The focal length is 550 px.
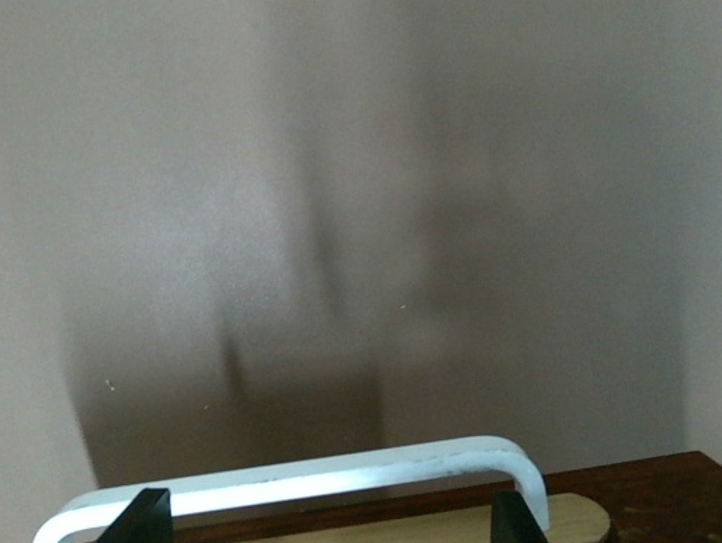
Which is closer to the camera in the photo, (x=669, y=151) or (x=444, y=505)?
(x=444, y=505)

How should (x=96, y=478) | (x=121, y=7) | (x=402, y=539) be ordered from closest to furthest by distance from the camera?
(x=402, y=539) < (x=121, y=7) < (x=96, y=478)

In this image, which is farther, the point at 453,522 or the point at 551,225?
the point at 551,225

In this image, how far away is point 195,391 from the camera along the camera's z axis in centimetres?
31.1

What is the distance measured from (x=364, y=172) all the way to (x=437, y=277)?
0.070 m

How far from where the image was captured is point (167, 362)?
308 millimetres

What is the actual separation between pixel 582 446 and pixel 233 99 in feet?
0.924

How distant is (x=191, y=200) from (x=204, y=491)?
0.560 feet

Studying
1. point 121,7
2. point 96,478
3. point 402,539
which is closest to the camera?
point 402,539

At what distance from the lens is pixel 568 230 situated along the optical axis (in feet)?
0.988

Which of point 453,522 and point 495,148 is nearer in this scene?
point 453,522

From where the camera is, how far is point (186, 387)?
0.311 metres

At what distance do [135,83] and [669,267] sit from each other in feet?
1.005

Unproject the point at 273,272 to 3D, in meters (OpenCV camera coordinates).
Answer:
(-0.048, 0.001, 0.301)

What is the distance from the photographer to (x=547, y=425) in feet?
1.049

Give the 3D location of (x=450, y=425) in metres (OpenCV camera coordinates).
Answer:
(0.053, 0.091, 0.318)

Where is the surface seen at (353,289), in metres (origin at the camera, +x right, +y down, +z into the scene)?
(-0.004, 0.010, 0.304)

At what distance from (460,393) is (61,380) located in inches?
9.04

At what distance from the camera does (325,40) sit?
283mm

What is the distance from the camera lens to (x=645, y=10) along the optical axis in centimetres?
28.4

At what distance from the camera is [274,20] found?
0.921 ft

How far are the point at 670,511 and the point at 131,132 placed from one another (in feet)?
0.959

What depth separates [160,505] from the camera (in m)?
0.142
